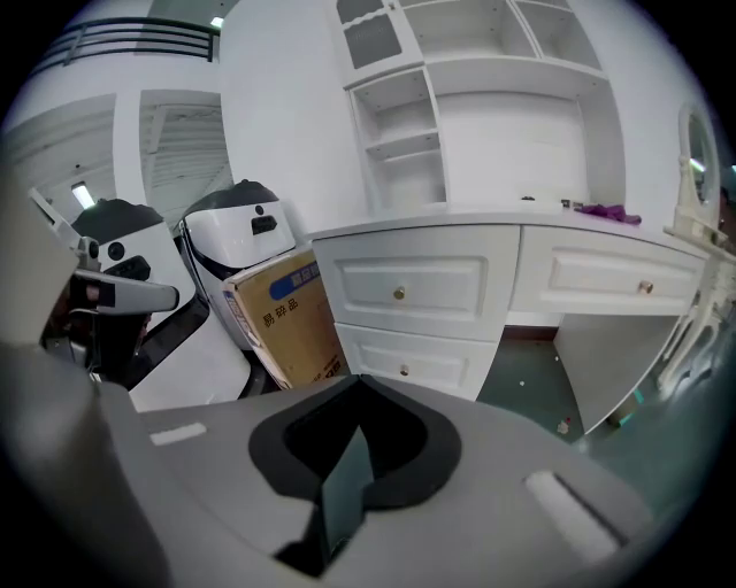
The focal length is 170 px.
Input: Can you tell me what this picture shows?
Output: A fisheye view of a room with a white desk and hutch, a cardboard box, and white and black machines standing to the left.
Input: How far from the camera would you say the drawers located at column 400, row 293 is, in inches? Answer in a sentence.
Output: Looking through the camera, the drawers located at column 400, row 293 are about 12.6 inches away.
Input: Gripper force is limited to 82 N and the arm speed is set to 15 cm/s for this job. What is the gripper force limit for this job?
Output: The gripper force limit is 82 N.
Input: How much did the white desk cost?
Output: I can't tell the desk's price from a photo.
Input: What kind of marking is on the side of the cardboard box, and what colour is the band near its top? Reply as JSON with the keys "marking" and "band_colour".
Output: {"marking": "printed Chinese characters", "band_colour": "blue"}
